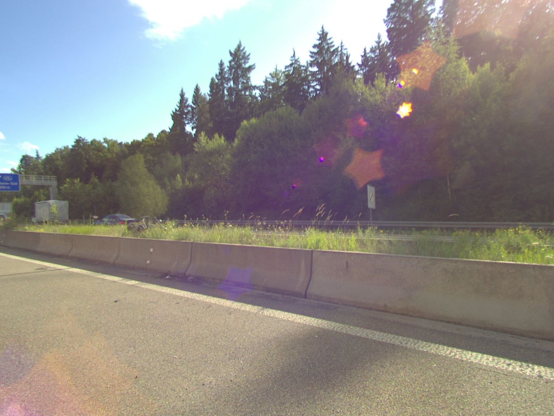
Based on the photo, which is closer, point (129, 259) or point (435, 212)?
point (129, 259)

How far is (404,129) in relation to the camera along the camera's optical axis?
88.4ft

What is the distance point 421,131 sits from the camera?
27.1 meters

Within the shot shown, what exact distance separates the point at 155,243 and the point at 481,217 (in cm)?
2190

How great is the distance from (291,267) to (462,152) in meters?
21.0

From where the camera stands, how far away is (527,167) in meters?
24.3

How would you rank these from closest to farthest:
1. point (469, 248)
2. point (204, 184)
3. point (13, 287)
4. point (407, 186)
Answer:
point (469, 248) < point (13, 287) < point (407, 186) < point (204, 184)

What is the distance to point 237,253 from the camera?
25.7 ft

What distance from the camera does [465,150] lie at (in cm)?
2357

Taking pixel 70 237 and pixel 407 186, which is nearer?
pixel 70 237

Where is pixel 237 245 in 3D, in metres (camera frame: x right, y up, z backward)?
(-0.86, -0.79, -7.89)

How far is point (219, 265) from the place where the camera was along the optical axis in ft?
26.8

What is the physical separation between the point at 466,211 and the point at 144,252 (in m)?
21.8

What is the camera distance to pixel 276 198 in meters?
32.9

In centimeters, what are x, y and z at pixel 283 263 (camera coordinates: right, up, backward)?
(12, -105, -706)

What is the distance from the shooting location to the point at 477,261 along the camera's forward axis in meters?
5.06

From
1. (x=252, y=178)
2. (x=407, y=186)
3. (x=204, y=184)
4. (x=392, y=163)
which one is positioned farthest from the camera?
(x=204, y=184)

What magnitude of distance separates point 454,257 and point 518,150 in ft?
68.6

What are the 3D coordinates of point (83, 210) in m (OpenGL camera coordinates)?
(-32.73, -0.37, -60.48)

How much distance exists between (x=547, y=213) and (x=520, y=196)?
1750 millimetres

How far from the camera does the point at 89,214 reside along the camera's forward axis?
198 ft

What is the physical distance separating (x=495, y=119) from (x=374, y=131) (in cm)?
743

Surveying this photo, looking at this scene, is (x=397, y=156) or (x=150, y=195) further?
(x=397, y=156)
